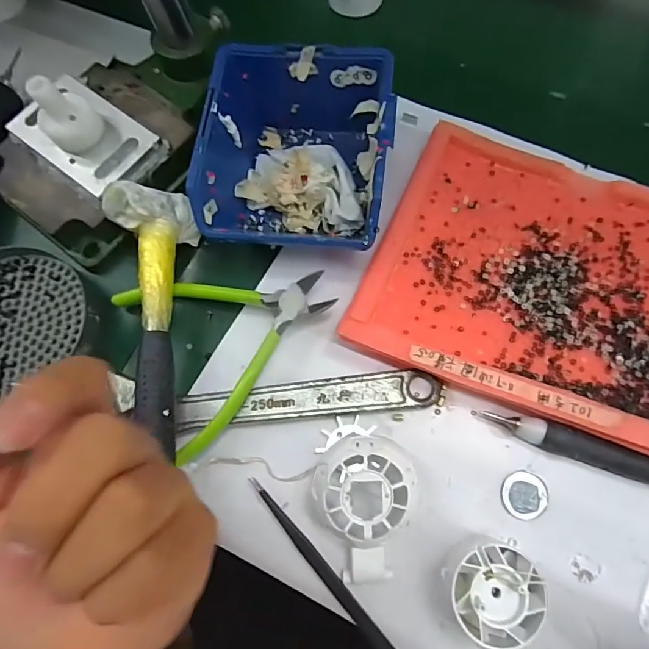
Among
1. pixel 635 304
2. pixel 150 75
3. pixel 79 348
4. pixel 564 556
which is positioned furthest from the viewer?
pixel 150 75

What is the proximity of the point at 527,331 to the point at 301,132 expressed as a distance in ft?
0.773

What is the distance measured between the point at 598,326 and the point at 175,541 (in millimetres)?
265

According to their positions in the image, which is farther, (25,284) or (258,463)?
(25,284)

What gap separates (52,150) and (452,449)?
13.63 inches

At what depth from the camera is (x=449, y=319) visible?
28.4 cm

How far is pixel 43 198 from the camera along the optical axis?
33.4 cm

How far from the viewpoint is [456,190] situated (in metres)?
0.317

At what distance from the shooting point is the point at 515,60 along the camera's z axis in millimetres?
1037

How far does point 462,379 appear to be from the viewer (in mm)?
256

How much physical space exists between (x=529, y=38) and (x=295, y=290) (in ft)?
3.548

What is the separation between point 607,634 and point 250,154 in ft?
1.281

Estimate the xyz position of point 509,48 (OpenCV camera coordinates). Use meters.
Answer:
(0.434, -0.643, 1.018)

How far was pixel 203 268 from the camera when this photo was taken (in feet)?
1.055

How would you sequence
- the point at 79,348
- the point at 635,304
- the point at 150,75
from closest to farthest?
the point at 635,304
the point at 79,348
the point at 150,75

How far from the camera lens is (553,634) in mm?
230

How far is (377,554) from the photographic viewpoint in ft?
0.813

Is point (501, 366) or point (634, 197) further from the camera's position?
point (634, 197)

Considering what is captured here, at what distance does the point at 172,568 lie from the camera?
5.95 inches

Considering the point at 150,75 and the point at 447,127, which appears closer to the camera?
the point at 447,127

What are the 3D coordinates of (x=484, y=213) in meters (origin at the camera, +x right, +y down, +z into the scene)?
(0.116, -0.080, 0.310)

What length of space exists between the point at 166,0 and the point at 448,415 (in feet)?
1.121

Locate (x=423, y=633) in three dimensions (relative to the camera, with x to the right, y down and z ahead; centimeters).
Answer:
(5.6, 17.5, 23.7)
